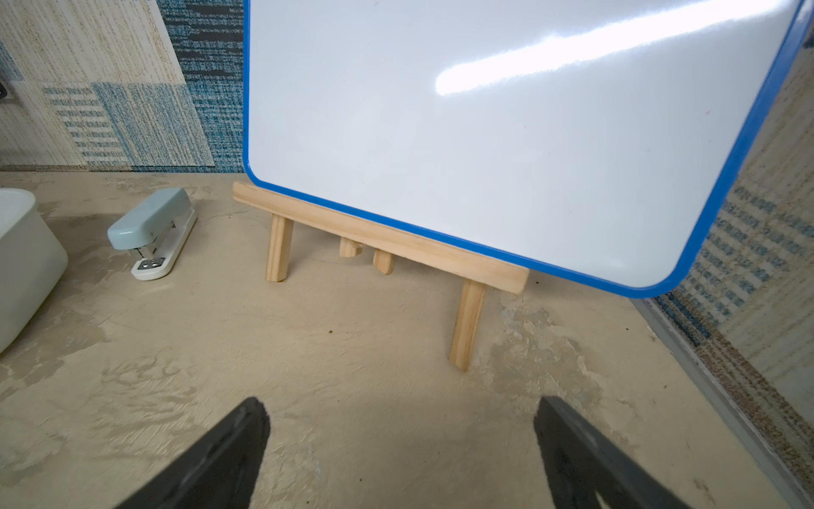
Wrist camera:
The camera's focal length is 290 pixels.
Moving straight along its axis, the tool tip reaches the level of the light blue stapler at pixel x=151, y=232 after 172 mm.
The side offset from the fingertips to the light blue stapler at pixel x=151, y=232 works out to 228 mm left.
